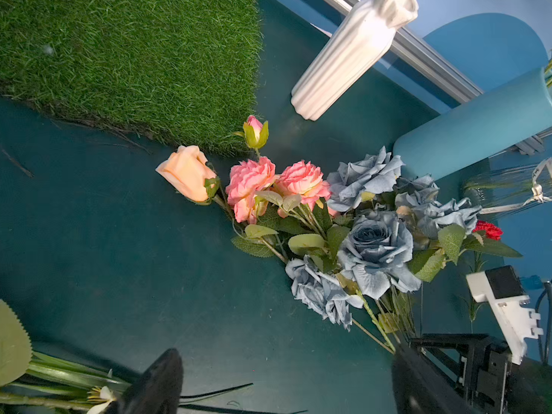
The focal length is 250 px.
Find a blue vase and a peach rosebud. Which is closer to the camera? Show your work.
Blue vase: at (520, 108), depth ≈ 31.3 cm
Peach rosebud: at (183, 170), depth ≈ 24.3 cm
Depths: 24.3 < 31.3
Closer: peach rosebud
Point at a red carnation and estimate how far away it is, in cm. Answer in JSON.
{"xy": [485, 226], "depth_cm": 46.8}
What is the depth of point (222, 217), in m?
0.292
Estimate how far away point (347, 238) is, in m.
0.284
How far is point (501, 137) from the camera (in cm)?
34.1
